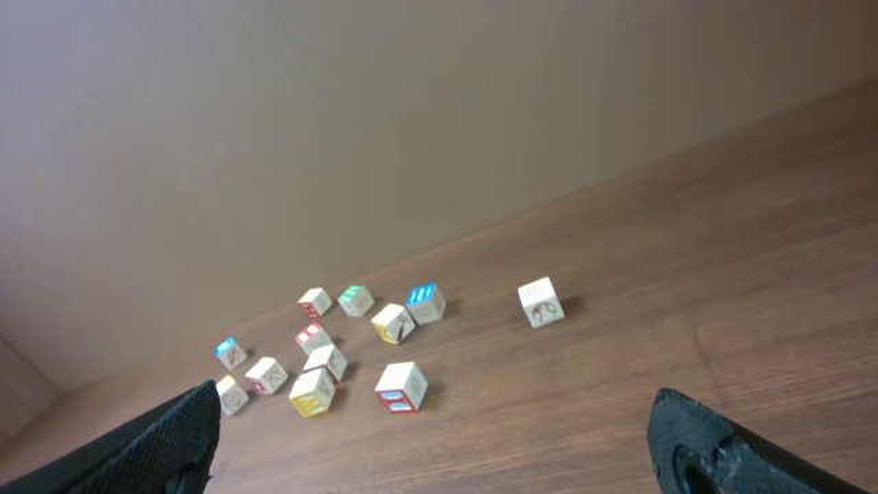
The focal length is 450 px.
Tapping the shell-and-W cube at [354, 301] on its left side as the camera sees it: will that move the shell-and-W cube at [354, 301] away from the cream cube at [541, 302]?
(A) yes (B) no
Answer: B
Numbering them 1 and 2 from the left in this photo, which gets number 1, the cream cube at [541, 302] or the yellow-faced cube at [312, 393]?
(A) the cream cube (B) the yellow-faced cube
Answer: B
